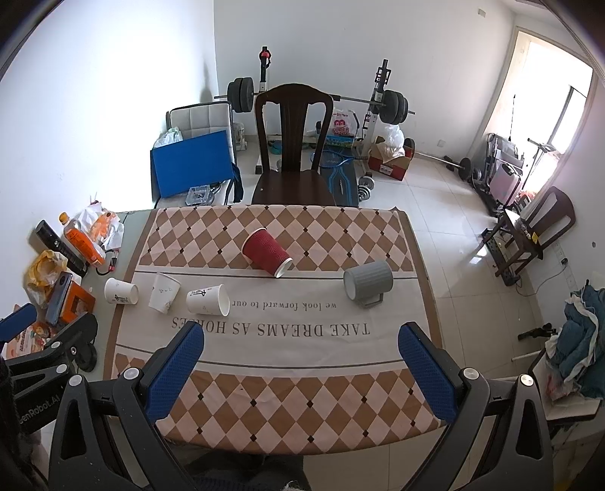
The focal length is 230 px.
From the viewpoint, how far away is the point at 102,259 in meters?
0.565

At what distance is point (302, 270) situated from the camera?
0.613m

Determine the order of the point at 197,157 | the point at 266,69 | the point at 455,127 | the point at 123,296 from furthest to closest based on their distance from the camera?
the point at 455,127 → the point at 266,69 → the point at 197,157 → the point at 123,296

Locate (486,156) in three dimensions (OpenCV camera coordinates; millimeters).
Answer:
(2306, -1241, 1989)

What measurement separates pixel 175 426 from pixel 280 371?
0.291m

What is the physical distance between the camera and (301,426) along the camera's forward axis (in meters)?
0.399

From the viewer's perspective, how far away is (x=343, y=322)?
0.540m

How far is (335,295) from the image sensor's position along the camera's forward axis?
22.81 inches

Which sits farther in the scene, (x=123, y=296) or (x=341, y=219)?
(x=341, y=219)

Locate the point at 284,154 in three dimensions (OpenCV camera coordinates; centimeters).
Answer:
(-9.4, -60.2, 127.5)

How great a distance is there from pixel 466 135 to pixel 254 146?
257.3 centimetres

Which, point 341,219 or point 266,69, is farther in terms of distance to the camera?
point 266,69

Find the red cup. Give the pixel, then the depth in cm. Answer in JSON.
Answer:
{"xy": [266, 252], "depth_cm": 55.9}

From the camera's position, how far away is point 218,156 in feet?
3.780

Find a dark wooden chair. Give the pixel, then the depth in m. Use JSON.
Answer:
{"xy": [293, 151], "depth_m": 1.261}

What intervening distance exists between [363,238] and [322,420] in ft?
1.693

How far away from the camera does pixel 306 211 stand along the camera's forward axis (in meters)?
0.729

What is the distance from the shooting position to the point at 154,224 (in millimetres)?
675

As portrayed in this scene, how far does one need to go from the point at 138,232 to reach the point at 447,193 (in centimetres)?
261.7

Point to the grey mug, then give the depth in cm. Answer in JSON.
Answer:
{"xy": [368, 280], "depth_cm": 52.0}
